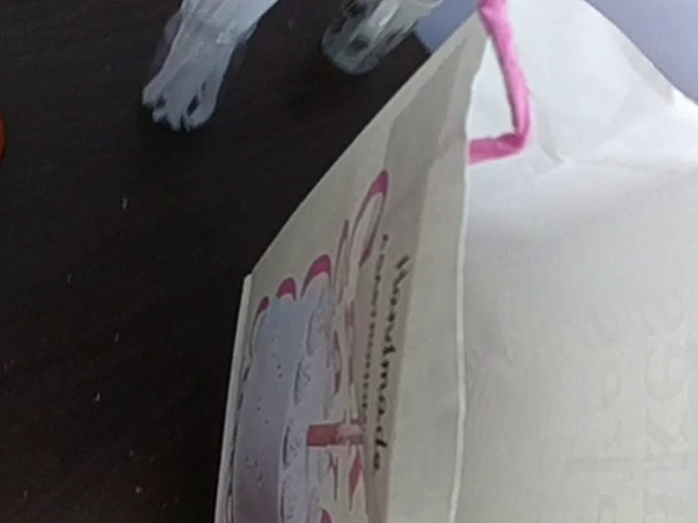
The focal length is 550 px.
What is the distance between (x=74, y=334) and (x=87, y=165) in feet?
0.48

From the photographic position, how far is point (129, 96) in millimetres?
468

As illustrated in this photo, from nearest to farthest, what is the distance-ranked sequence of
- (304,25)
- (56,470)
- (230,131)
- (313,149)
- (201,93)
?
(56,470) < (201,93) < (230,131) < (313,149) < (304,25)

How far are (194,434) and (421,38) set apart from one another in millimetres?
693

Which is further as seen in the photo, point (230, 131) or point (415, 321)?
point (230, 131)

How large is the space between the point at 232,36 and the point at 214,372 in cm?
25.8

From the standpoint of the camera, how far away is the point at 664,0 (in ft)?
1.84

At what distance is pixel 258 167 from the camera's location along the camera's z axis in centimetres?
51.2

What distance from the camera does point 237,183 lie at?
492 mm

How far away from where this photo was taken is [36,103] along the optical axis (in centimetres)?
41.5

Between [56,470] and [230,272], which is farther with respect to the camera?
[230,272]

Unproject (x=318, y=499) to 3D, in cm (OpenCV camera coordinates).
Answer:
(-0.8, 6.1, 13.2)

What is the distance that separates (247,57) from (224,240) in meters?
0.23

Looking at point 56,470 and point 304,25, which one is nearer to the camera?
point 56,470

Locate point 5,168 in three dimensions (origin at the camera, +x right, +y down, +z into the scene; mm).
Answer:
(-276, -79, 380)

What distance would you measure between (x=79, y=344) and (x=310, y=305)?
26.4cm

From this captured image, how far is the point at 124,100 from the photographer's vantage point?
464mm

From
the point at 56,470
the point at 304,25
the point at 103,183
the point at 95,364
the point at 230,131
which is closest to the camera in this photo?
the point at 56,470

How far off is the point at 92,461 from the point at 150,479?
44mm

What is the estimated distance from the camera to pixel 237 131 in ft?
1.69

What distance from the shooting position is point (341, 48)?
610mm

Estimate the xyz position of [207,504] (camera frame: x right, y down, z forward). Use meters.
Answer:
(-0.104, 0.172, 0.358)

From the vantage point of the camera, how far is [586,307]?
0.671 feet
